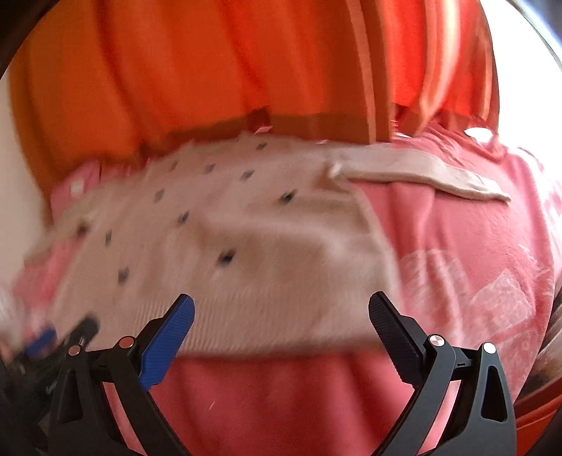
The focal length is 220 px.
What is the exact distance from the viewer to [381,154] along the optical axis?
14.64 inches

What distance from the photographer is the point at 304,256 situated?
185 mm

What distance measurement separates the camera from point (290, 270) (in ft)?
0.586

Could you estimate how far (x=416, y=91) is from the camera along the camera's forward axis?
0.455 meters

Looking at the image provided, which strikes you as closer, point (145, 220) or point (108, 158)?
point (145, 220)

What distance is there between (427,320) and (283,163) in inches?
11.79

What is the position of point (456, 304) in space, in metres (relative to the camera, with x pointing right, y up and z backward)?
(0.170, -0.068, -0.149)

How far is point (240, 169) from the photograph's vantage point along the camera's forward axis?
1.115 feet

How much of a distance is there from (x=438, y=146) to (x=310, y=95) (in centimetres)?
37.2

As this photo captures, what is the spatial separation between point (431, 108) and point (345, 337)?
0.680 metres

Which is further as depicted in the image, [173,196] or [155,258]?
[173,196]

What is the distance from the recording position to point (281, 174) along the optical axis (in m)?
0.312

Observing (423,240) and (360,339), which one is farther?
(423,240)

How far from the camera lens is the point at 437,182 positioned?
274mm

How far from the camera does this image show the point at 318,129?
456 mm

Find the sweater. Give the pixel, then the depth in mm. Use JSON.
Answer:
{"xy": [218, 239], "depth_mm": 211}

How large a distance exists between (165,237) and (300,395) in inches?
8.21

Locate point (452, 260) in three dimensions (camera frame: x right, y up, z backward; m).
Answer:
(0.195, -0.030, -0.187)
